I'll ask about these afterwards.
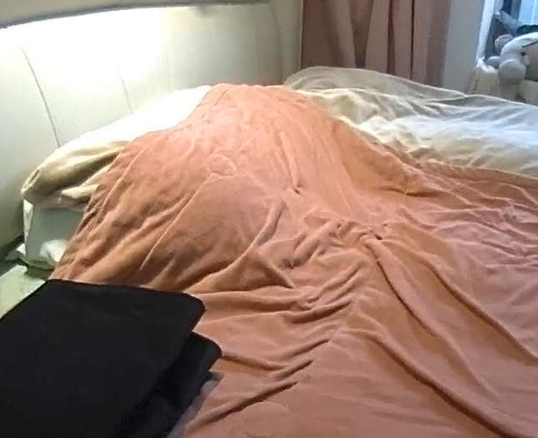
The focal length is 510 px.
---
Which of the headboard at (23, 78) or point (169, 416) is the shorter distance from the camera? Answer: point (169, 416)
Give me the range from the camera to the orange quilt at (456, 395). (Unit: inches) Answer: 18.8 in
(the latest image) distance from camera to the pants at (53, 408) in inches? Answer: 15.2 in
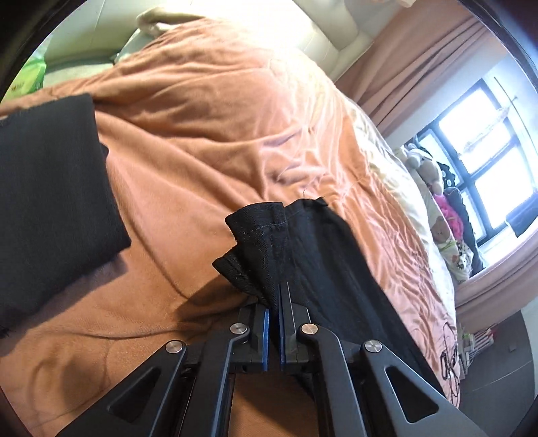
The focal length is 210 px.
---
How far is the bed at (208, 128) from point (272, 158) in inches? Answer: 4.0 in
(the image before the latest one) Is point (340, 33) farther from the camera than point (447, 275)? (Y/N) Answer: Y
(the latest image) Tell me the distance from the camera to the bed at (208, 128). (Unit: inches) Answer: 9.6 in
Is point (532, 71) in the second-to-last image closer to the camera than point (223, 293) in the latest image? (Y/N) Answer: N
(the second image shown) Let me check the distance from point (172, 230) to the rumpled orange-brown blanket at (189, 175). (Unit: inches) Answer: 3.0 in
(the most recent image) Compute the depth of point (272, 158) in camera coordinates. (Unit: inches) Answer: 11.4 in
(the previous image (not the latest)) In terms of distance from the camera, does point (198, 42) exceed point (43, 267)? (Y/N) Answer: Y
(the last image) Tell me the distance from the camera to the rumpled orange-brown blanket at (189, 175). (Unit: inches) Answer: 8.9 in
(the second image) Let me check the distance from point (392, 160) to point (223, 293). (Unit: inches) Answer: 43.0 in
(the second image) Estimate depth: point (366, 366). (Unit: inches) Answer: 2.1 in
